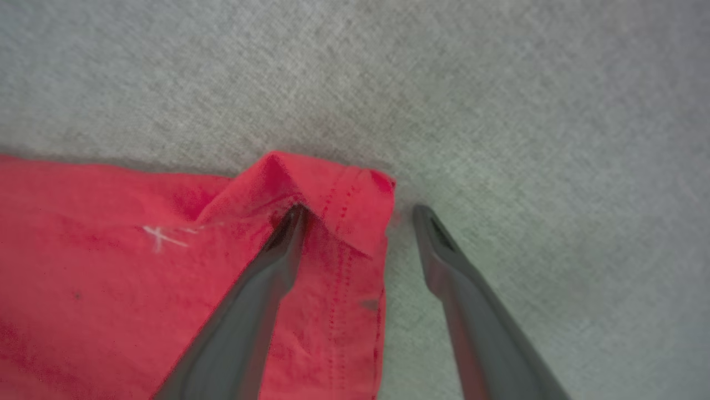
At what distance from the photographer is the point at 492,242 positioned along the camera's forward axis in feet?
0.33

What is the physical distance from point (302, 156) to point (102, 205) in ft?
0.23

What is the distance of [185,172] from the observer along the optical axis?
0.287ft

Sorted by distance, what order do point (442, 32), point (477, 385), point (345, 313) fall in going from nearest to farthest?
1. point (477, 385)
2. point (442, 32)
3. point (345, 313)

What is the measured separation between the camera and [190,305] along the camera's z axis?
10.5 centimetres

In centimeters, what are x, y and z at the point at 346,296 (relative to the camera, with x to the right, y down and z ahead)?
(-0.3, 3.7, 10.2)

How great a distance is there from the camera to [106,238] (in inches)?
3.74

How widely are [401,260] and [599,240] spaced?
7.9 cm

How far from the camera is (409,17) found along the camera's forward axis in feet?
0.26

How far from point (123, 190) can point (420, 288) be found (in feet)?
0.36

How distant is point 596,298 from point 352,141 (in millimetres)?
124

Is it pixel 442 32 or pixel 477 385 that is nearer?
pixel 477 385

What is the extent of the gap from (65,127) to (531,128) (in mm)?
151

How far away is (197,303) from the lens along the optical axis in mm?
105

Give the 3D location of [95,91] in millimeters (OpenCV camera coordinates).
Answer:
(-79, -32, 79)

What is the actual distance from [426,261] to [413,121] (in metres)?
0.04

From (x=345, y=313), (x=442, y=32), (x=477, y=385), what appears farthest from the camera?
(x=345, y=313)

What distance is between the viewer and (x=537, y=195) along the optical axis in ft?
0.31

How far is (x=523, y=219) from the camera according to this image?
0.10 m

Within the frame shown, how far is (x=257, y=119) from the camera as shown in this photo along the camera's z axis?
3.29 inches

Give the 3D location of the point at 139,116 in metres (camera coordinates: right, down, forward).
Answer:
(-0.066, -0.025, 0.082)

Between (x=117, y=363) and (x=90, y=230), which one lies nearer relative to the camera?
(x=90, y=230)

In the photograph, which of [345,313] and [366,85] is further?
[345,313]
